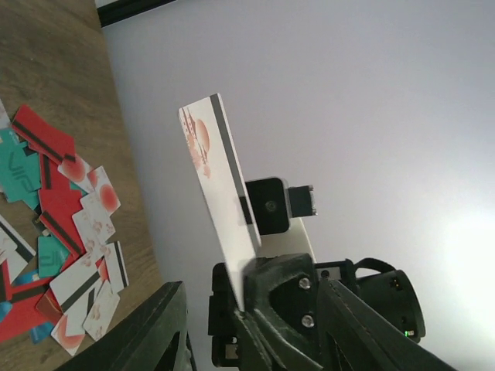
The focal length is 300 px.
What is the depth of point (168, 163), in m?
0.732
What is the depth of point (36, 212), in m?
0.410
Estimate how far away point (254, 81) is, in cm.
69.9
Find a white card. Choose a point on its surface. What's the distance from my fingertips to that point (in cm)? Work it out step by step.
Where the fingertips would meet: at (252, 298), depth ≈ 9.5 cm
White card: at (100, 316), depth ≈ 47.7 cm
Forward = object depth − fingertip depth = 47.7 − 9.5 = 38.2 cm
Right of the fingertips ≈ -23.9 cm
Down from the fingertips ≈ 16.9 cm
Straight-line distance = √(forward² + right² + down²) = √(38.2² + (-23.9)² + 16.9²) = 48.1 cm
